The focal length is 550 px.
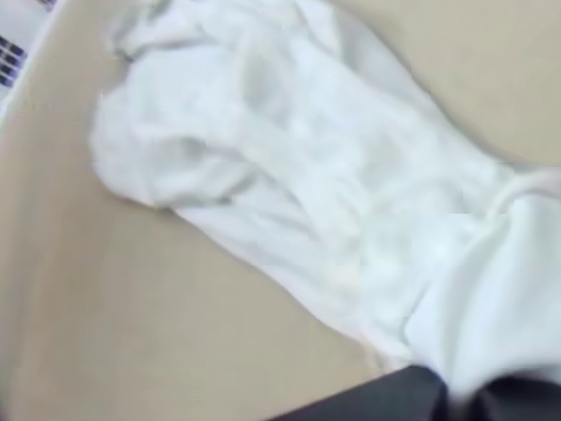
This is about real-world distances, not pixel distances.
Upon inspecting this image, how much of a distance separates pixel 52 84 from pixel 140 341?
0.38 meters

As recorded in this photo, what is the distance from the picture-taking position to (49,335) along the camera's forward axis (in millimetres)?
475

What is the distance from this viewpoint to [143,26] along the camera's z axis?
18.89 inches

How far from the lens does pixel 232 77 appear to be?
34.6cm

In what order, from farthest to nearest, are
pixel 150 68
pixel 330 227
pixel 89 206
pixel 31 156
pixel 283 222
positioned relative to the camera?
pixel 31 156 → pixel 89 206 → pixel 150 68 → pixel 283 222 → pixel 330 227

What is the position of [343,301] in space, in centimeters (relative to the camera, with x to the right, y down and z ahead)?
(3.3, 4.9, 29.4)

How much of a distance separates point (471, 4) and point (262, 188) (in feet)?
0.58

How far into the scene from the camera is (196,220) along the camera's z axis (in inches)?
14.69

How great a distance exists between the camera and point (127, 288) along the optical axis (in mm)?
420

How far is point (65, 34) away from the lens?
0.66 m

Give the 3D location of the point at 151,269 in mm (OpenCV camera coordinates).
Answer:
(-99, 42, 410)

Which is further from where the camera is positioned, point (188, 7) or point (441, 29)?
point (188, 7)

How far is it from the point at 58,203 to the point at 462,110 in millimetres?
400

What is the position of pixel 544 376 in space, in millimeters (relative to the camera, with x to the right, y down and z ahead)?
(41, 27, 79)

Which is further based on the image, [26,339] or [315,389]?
[26,339]

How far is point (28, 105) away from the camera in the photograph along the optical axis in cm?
65.6

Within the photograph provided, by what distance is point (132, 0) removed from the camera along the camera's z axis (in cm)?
58.1

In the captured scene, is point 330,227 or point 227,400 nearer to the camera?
point 330,227

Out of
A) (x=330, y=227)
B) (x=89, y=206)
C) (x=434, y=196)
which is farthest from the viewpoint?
(x=89, y=206)

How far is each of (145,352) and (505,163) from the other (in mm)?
280

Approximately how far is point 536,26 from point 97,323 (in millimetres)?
390

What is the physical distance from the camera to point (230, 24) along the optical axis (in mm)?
405

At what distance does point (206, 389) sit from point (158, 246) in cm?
11.7
